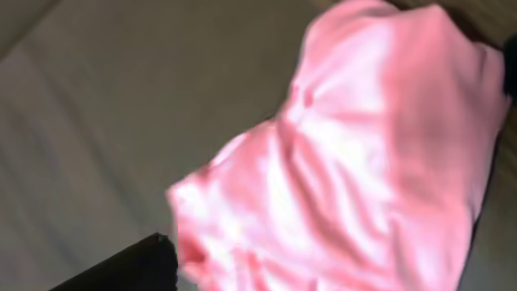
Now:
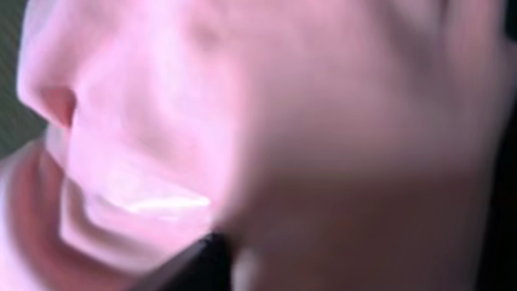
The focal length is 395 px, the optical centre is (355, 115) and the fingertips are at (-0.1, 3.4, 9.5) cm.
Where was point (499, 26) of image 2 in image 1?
[500, 89]
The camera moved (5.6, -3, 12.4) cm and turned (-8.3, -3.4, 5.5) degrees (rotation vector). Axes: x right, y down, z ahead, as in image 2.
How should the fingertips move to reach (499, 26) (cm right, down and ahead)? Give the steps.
Same point in image 1: (500, 89)
Lens distortion: small, but the point shifts too little to triangulate reliably
Estimated depth: about 8.5 cm
Right of the camera = (x - centre x) * depth / focal length = (499 - 355) * 8.5 / 395 = 3.1 cm
Down from the camera = (y - centre y) * depth / focal length = (26 - 115) * 8.5 / 395 = -1.9 cm
Offset = (right, down, depth) - fingertips = (3.1, -1.9, 8.5) - (-0.1, 3.4, 9.5) = (3.2, -5.3, -1.0) cm
Is that point where the fingertips would close? no
